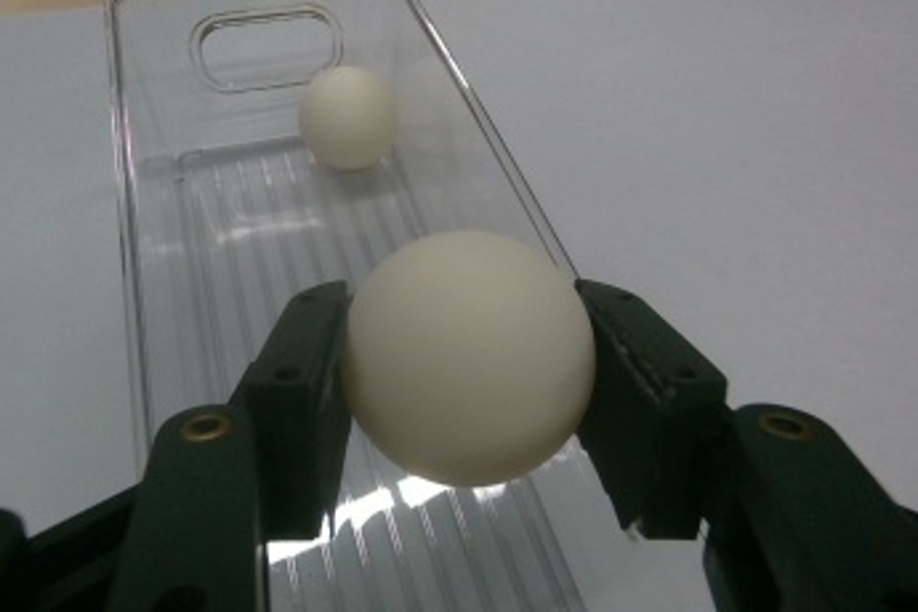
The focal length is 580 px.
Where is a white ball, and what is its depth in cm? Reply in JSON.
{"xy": [347, 110], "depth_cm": 21.6}
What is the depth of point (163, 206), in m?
0.23
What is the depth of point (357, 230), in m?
0.23
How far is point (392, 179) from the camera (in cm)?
24.3
